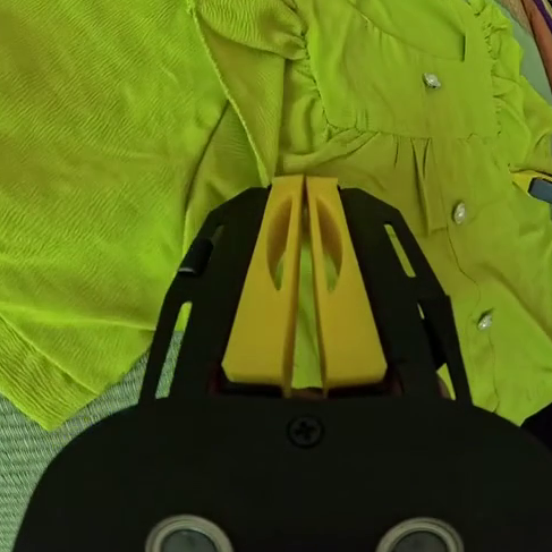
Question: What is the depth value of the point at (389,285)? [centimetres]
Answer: 8.2

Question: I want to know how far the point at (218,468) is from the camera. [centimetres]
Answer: 5.2

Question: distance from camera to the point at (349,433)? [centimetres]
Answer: 5.4

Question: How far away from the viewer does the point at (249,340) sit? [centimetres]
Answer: 7.6

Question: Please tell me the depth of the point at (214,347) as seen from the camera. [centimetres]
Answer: 7.4

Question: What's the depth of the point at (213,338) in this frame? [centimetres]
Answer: 7.6

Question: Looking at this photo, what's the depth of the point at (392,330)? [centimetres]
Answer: 7.4

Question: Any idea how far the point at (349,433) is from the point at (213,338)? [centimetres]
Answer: 3.7

